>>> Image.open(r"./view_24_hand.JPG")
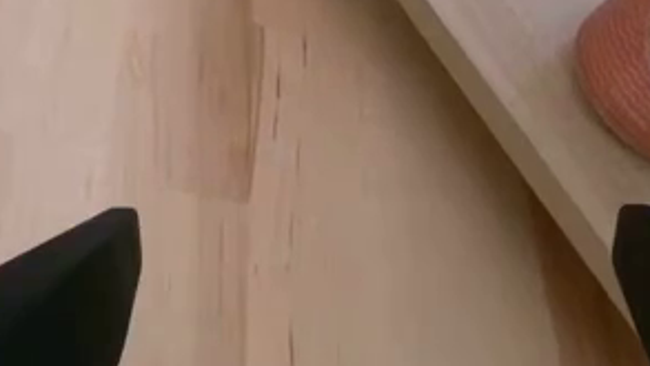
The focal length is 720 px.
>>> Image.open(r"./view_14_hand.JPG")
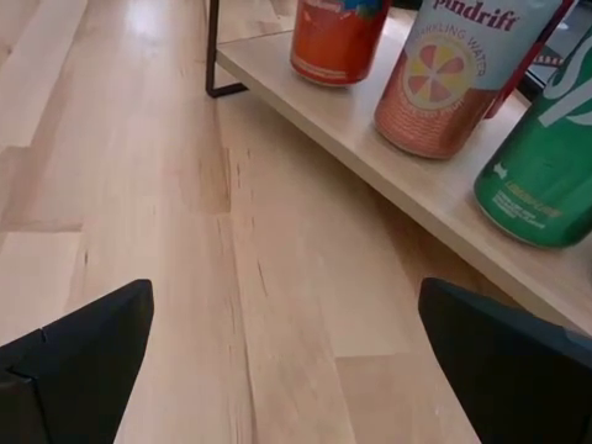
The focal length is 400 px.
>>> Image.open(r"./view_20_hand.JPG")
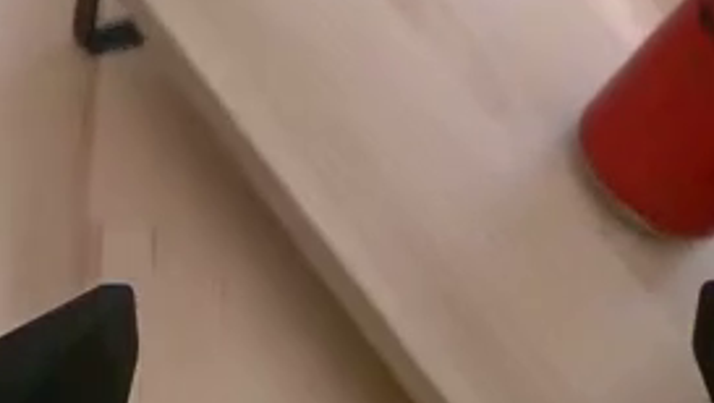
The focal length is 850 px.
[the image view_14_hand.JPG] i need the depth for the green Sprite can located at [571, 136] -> 7.9 inches
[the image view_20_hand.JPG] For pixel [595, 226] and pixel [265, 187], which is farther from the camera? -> Pixel [595, 226]
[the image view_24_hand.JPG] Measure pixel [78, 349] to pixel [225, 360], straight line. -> 5.0 inches
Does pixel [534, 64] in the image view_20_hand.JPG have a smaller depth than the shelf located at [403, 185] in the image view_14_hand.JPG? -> No
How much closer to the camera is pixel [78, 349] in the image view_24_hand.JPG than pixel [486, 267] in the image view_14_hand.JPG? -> 5.9 inches
